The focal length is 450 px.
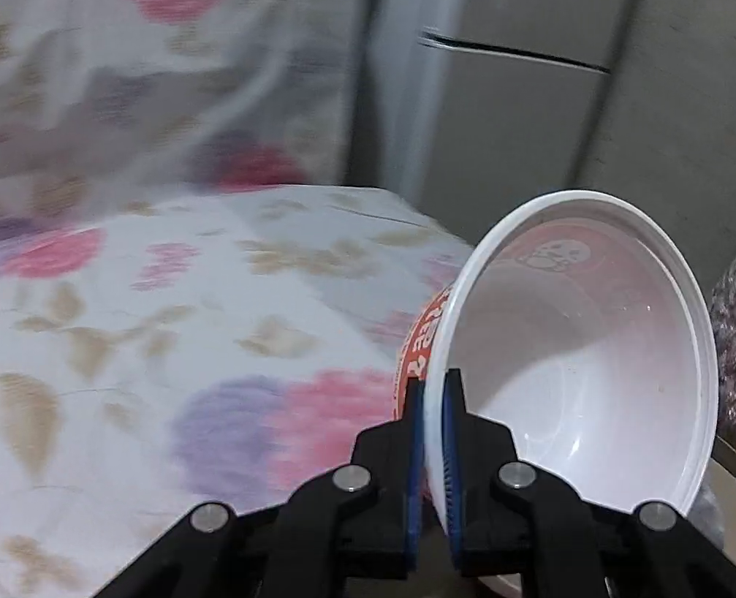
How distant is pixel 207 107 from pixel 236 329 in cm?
25.4

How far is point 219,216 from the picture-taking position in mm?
417

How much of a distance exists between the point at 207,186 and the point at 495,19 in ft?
1.42

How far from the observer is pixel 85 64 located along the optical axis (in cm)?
30.8

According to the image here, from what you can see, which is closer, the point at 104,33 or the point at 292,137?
the point at 104,33

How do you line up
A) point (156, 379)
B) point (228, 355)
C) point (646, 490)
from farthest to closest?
point (228, 355) → point (156, 379) → point (646, 490)

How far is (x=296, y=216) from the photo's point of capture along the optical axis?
0.42 metres

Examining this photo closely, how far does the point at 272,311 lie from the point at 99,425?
5.65 inches

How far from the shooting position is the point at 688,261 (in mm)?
837

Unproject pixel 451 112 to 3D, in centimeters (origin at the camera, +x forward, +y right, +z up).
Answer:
(57.8, 11.0, 25.7)

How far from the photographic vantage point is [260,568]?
0.07 metres

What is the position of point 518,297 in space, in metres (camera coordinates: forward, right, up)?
(0.167, 0.058, 0.001)

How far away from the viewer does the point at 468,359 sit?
0.541 feet

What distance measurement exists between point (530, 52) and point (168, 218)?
573mm

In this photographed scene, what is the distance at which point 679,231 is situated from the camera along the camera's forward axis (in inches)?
32.83

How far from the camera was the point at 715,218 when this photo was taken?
0.75 meters

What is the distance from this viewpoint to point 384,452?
86mm

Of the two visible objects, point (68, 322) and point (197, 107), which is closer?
point (68, 322)

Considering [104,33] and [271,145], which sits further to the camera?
[271,145]

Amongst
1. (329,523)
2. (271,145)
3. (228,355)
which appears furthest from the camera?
(271,145)

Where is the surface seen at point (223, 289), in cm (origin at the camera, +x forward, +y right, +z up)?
(32.6, -10.9, 0.7)

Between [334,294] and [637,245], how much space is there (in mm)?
220

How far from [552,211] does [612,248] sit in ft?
0.14
